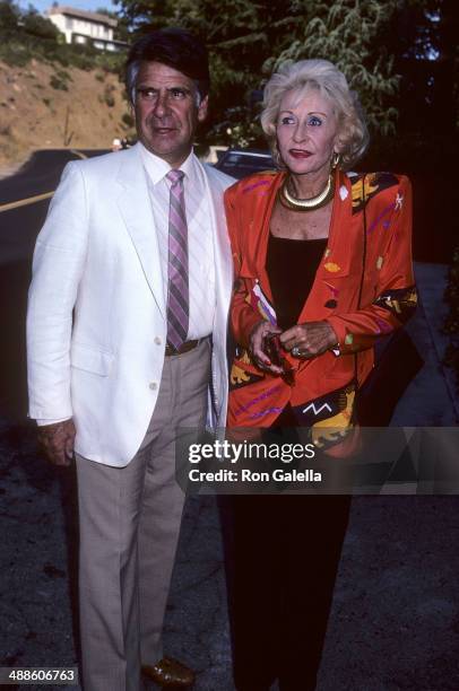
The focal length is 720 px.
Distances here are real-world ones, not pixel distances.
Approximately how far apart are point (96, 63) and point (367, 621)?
263ft

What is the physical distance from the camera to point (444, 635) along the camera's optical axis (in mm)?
3277

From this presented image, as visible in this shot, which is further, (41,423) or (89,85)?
(89,85)

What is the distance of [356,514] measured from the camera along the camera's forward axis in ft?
14.2

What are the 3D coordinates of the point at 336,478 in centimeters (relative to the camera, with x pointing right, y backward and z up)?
(38, -258, -47)

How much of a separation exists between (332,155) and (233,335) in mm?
726

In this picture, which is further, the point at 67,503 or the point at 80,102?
the point at 80,102

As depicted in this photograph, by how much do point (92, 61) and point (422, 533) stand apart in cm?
7934

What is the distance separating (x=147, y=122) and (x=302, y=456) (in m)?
1.30

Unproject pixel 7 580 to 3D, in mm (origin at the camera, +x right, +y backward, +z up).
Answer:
(-1078, -3514, -1144)

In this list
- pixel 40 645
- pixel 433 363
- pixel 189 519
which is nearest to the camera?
pixel 40 645

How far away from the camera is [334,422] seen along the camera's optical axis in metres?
2.51

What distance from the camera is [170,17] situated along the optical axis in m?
32.4

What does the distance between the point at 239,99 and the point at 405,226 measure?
30567 millimetres

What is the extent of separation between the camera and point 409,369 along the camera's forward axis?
9.08ft

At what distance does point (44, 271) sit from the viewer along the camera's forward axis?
236 centimetres

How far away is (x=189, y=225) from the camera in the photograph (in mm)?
2590

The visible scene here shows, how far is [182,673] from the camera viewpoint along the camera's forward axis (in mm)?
2926

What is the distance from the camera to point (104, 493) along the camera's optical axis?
8.30 feet

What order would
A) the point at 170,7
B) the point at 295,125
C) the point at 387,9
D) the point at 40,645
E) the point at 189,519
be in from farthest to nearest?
the point at 170,7, the point at 387,9, the point at 189,519, the point at 40,645, the point at 295,125

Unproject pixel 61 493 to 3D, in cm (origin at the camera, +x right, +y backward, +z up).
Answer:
(-102, -439, -90)

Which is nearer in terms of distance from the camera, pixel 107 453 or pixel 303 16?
pixel 107 453

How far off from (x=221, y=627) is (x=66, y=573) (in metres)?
0.86
